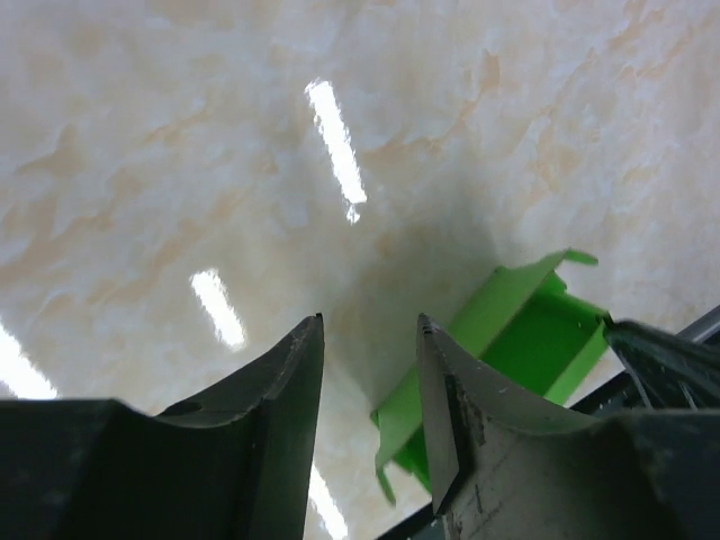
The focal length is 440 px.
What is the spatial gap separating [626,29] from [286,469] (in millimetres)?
325

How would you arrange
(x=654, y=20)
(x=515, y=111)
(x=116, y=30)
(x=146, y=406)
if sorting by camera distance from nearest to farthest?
(x=116, y=30), (x=146, y=406), (x=515, y=111), (x=654, y=20)

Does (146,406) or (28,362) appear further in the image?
(146,406)

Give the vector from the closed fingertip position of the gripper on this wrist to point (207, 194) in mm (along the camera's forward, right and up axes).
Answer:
(52, -74, 54)

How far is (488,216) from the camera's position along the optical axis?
274 millimetres

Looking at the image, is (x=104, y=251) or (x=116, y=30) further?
(x=104, y=251)

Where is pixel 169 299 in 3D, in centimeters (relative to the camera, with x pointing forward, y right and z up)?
(20.9, -9.4, -1.4)

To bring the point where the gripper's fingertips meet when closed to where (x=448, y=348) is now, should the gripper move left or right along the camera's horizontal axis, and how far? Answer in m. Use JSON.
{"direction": "right", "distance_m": 0.020}

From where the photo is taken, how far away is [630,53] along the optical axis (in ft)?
0.926

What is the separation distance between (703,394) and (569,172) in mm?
156

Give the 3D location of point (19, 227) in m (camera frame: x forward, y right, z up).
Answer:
(0.176, -0.140, 0.017)

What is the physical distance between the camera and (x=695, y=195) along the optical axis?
356mm

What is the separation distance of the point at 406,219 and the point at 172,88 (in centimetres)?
13.3

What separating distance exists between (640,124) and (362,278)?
22.9 centimetres

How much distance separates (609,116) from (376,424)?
0.256 meters

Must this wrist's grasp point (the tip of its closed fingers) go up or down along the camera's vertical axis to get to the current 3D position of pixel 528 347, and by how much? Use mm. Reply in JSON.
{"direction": "down", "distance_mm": 22}

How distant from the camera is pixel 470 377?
0.092 meters

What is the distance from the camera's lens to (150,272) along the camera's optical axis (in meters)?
0.201

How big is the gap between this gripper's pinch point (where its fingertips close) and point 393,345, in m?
0.127

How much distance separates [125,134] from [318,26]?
0.098m

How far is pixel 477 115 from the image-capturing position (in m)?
0.249

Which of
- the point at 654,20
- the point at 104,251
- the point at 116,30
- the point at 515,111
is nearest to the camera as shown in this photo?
the point at 116,30

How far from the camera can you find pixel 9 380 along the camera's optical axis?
0.191m

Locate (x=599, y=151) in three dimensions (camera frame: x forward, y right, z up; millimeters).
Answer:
(297, 159, 81)

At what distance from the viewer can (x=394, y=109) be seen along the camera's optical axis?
8.94 inches

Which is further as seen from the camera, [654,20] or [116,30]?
[654,20]

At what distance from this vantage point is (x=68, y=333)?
195 mm
